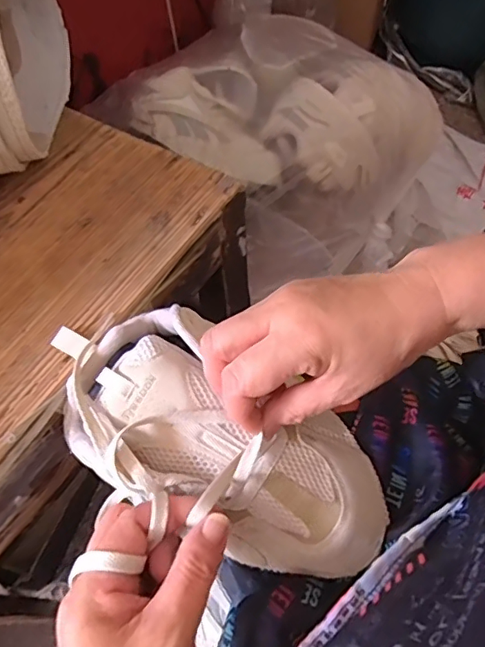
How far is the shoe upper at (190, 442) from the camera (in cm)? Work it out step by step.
Edges: (56, 333), (368, 566)
Actual span ≈ 25.3 cm
Span in the image = √((368 − 56)² + (566 − 333)²) = 389 px
Focal length ≈ 520 px
Depth = focal length × actual span / span in the image = 520 × 25.3 / 389 = 33.8 cm
